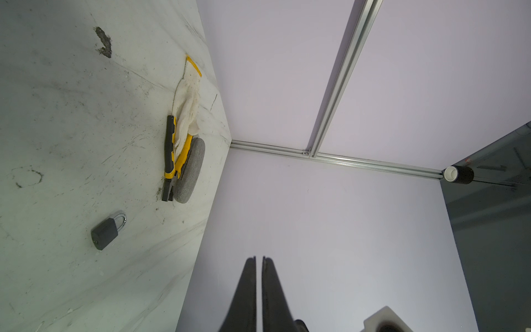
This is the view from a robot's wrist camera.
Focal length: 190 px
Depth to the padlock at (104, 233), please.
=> 0.265 m.
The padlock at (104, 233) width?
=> 0.030 m.
